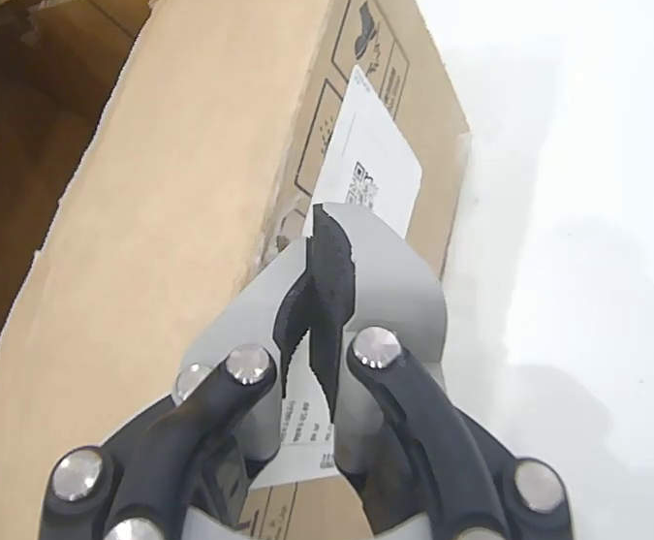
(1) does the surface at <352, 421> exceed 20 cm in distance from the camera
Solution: no
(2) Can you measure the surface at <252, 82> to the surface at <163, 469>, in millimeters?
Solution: around 111 mm
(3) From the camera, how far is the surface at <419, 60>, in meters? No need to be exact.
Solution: around 0.18 m
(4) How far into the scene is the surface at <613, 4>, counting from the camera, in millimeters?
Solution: around 245 mm
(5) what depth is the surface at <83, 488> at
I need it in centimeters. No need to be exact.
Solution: around 7 cm
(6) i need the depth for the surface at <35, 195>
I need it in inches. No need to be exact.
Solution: around 12 in
